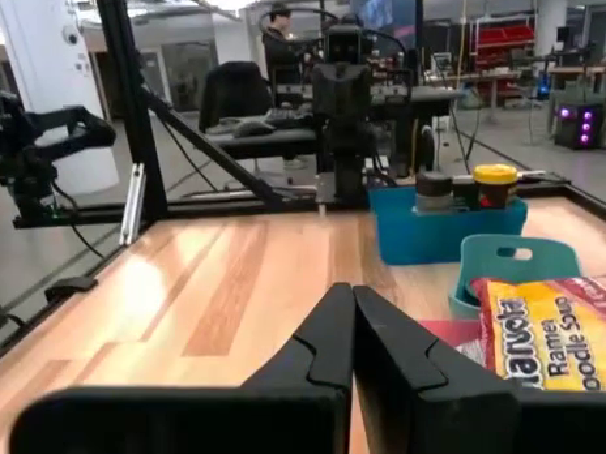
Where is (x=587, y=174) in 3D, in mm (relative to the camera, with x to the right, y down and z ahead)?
(2684, -501, 3920)

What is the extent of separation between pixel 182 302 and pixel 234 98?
2.542 m

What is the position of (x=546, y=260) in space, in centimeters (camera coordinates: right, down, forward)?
(24.8, 3.4, 42.3)

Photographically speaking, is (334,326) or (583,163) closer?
(334,326)

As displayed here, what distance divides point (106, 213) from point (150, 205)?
0.091m

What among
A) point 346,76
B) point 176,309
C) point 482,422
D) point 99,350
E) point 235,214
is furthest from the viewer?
point 235,214

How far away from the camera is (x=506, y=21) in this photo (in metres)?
5.105

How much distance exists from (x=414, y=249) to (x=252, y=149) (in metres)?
0.822

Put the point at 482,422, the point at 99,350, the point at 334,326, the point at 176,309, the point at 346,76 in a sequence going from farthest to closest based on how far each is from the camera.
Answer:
the point at 346,76
the point at 176,309
the point at 99,350
the point at 334,326
the point at 482,422

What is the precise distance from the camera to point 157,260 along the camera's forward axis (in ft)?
1.999

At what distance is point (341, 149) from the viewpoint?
0.734 m

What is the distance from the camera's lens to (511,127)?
227.88 inches

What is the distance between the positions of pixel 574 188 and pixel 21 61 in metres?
4.220

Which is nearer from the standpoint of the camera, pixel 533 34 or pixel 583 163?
pixel 583 163

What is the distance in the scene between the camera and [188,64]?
4.504 m

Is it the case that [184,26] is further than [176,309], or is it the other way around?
[184,26]

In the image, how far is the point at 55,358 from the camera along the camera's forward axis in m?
0.411

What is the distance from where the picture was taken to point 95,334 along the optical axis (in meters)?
0.443

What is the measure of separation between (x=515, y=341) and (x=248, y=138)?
1.132 m

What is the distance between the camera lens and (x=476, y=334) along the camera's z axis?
29.7 cm

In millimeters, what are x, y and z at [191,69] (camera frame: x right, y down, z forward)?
(-1180, -1667, 4524)

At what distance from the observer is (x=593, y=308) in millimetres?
203

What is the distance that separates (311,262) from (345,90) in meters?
0.223
